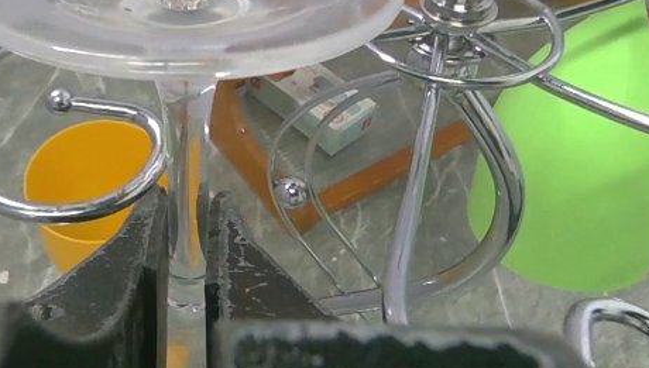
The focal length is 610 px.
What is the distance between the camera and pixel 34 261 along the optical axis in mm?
454

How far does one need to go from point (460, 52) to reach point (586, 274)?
154mm

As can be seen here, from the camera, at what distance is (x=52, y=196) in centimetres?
33.1

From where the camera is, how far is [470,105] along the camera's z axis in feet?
0.61

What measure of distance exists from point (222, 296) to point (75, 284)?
2.2 centimetres

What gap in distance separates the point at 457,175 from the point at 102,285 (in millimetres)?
509

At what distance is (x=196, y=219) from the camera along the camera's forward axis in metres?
0.12

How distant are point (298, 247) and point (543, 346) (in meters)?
0.46

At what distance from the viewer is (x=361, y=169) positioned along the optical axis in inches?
20.96

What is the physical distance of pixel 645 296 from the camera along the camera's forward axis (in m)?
0.52

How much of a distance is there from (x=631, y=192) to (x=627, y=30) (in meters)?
0.06

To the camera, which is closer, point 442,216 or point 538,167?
point 538,167

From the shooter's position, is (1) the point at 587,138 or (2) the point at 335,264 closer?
(1) the point at 587,138

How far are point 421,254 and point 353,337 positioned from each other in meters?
0.48

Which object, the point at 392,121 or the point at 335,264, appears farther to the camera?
the point at 392,121

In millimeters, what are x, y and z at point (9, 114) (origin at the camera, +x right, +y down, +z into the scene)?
(-305, -65, 547)

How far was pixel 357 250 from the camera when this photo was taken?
504mm

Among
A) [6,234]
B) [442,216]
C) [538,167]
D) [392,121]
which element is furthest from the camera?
[392,121]

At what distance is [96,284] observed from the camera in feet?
0.28

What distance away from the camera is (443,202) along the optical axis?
21.66 inches

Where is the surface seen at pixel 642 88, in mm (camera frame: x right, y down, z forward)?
(114, -36, 240)

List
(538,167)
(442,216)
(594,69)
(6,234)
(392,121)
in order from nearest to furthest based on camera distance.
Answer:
(594,69) → (538,167) → (6,234) → (442,216) → (392,121)

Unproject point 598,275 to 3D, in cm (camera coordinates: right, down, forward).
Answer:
(11.5, 3.8, 28.5)
